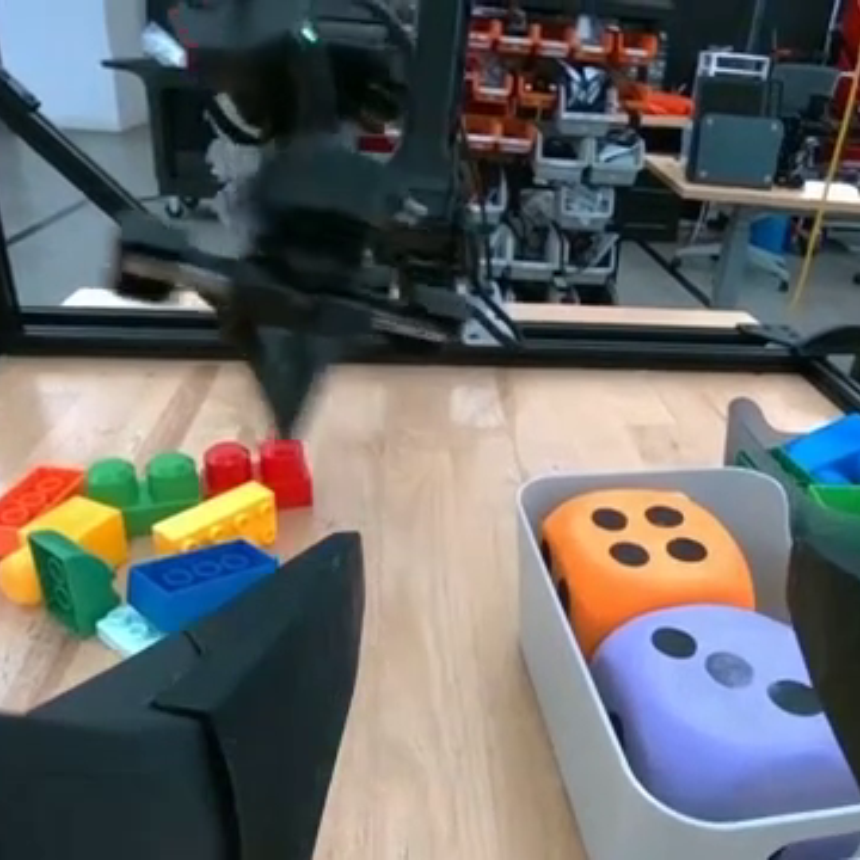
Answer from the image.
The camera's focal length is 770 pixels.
Using clock directions with 12 straight ahead, is the green brick at (82, 598) nearer 3 o'clock or 9 o'clock for someone behind the camera facing the same way?
Answer:
9 o'clock.
To drag the blue brick at (182, 586) away from the purple die at (703, 682), should I pull it rightward in the picture?
Answer:
No.
If this photo were rotated 180 degrees, would the purple die at (703, 682) end up to the right or left of the blue brick at (182, 586)?
Answer:
Left.
Would cropping away the right half of this picture keep the green brick at (82, 598) in view?
Answer:
Yes.
